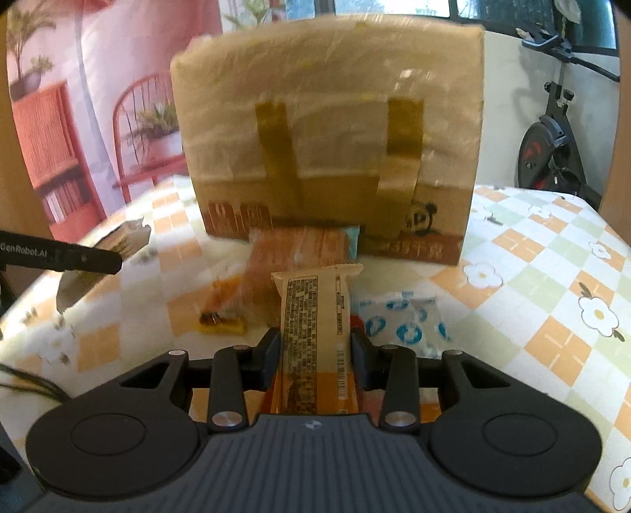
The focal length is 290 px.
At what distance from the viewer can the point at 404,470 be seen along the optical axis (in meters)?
0.04

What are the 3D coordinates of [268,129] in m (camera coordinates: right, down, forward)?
(-0.040, -0.116, 0.237)

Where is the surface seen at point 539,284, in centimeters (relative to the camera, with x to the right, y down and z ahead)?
(22.3, 2.1, 22.8)

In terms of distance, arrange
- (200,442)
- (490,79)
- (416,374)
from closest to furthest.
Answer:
(200,442)
(416,374)
(490,79)

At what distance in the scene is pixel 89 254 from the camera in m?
0.15

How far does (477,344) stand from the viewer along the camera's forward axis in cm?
19.1

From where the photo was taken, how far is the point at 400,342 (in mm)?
171

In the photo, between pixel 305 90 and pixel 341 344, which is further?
pixel 305 90

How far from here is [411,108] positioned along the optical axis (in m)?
0.19

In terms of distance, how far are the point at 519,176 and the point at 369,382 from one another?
5.423 ft

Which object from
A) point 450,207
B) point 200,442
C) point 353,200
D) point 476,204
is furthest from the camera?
point 476,204

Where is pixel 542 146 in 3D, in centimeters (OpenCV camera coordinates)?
(103.6, -52.6, 95.9)

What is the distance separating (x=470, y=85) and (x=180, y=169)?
1.07m

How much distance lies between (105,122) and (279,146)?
89.1 centimetres

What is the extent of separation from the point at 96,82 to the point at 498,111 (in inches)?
71.66

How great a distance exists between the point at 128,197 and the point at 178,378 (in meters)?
1.06

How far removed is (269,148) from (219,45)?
0.362 feet

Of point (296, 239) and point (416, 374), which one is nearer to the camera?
point (416, 374)

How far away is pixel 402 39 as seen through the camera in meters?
0.16

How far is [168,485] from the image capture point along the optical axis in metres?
0.03

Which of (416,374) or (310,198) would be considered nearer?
(416,374)

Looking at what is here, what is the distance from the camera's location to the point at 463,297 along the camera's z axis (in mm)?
231

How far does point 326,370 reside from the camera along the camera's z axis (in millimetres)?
120
